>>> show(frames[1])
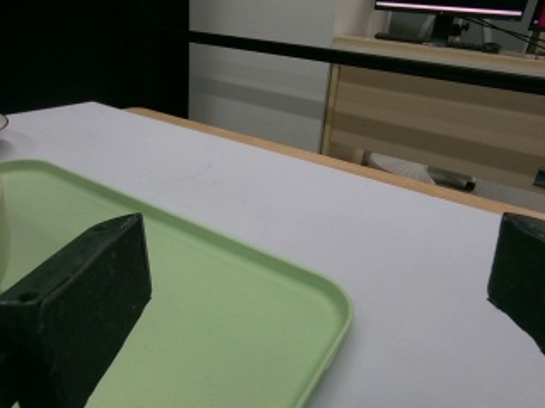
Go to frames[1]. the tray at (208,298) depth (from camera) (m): 0.24
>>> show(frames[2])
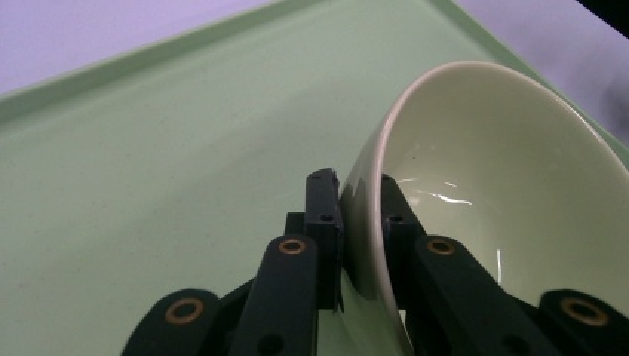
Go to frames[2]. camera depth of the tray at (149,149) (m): 0.14
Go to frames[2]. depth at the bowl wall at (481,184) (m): 0.15
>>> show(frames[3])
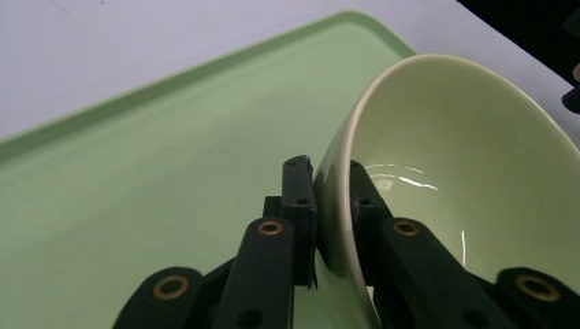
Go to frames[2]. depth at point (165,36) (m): 0.18
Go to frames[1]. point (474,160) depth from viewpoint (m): 1.26
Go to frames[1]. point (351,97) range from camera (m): 1.41
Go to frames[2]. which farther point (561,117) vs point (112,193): point (112,193)
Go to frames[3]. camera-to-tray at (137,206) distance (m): 0.15
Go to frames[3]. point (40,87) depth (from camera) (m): 0.17
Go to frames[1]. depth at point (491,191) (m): 1.77
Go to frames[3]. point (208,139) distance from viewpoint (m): 0.18
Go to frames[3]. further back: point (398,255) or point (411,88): point (411,88)
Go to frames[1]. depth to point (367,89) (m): 1.36
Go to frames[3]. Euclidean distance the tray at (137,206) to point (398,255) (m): 0.14
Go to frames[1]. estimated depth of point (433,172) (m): 1.87
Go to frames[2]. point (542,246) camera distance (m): 0.13
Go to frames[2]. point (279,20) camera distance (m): 0.20
